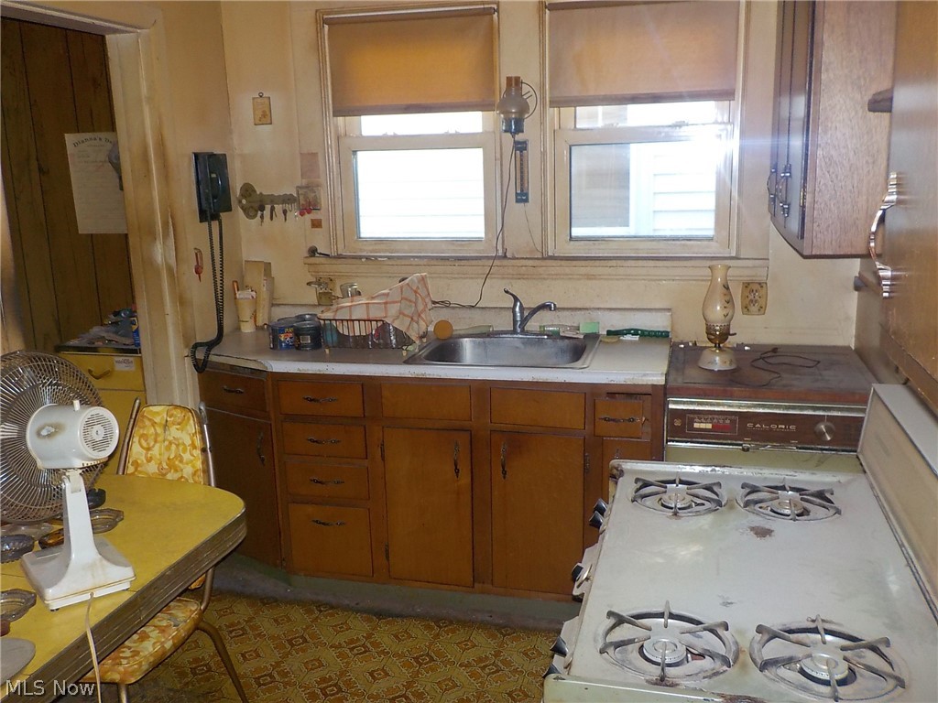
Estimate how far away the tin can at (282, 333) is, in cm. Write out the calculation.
Edge pixels: (282, 318), (282, 350)
True size ≈ 12.7 cm
Size in pixels = 350 - 318 = 32 px
Focal length ≈ 810 px
Distance from the camera = focal length * true size / size in pixels = 810 * 12.7 / 32 = 321.5 cm
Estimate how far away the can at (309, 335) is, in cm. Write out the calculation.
Edge pixels: (307, 320), (307, 350)
True size ≈ 11.5 cm
Size in pixels = 350 - 320 = 30 px
Distance from the camera = focal length * true size / size in pixels = 810 * 11.5 / 30 = 310.5 cm
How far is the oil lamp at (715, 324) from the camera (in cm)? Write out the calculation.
Edge pixels: (714, 264), (717, 371)
True size ≈ 36.3 cm
Size in pixels = sqrt((717 - 714)^2 + (371 - 264)^2) = 107 px
Distance from the camera = focal length * true size / size in pixels = 810 * 36.3 / 107 = 274.8 cm
